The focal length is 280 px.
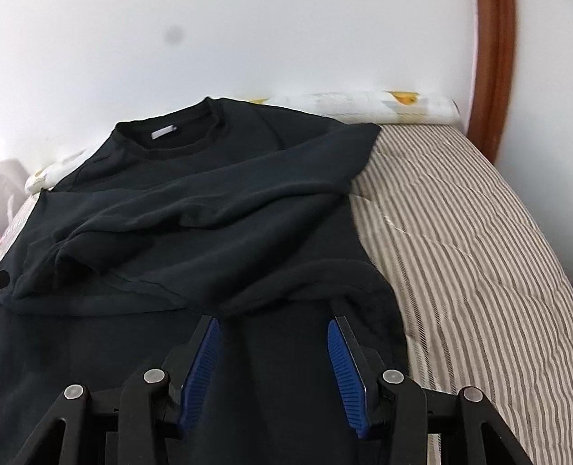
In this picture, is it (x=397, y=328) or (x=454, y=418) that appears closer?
(x=454, y=418)

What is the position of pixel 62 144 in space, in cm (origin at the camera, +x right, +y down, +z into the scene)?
(-48.0, -20.0, 43.7)

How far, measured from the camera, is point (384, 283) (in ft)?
0.633

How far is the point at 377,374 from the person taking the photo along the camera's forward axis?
77 mm

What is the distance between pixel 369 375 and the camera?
7.7 cm

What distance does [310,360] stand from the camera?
0.175 meters

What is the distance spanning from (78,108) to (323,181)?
0.499 meters

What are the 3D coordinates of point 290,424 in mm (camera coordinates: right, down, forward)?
(4, 118, 143)

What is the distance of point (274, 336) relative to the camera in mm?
188

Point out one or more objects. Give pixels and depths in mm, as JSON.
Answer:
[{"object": "black sweatshirt", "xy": [222, 197], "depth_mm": 265}, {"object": "striped bed", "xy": [473, 260], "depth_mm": 221}]

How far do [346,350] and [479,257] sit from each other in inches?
8.23

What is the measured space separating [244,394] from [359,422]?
11.4cm

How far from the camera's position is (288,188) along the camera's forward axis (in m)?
0.251

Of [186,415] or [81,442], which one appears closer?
[81,442]

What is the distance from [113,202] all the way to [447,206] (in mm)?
391

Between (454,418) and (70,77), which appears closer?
(454,418)

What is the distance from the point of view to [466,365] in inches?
6.31

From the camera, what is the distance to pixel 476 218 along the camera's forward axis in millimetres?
255
